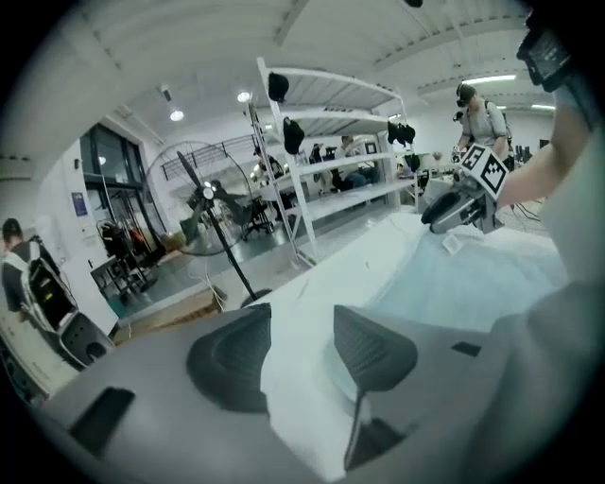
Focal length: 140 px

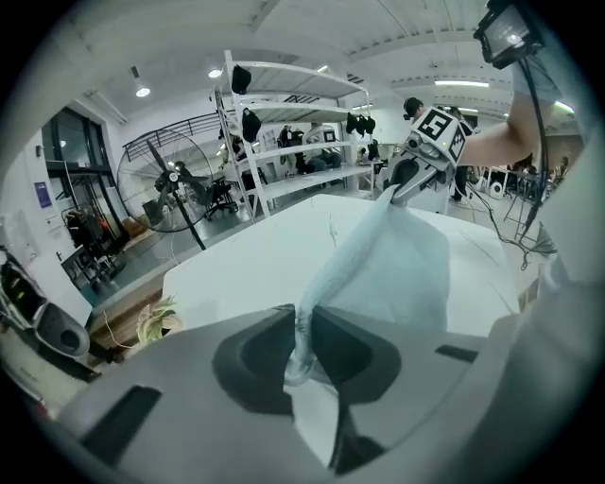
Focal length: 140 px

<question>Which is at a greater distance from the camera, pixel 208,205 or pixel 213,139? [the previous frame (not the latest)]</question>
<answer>pixel 213,139</answer>
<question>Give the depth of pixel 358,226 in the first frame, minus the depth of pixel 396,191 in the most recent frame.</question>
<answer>5.4 ft</answer>
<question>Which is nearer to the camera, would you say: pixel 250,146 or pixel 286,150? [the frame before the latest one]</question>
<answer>pixel 286,150</answer>
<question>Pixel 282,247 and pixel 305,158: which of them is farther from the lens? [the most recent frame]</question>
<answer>pixel 305,158</answer>
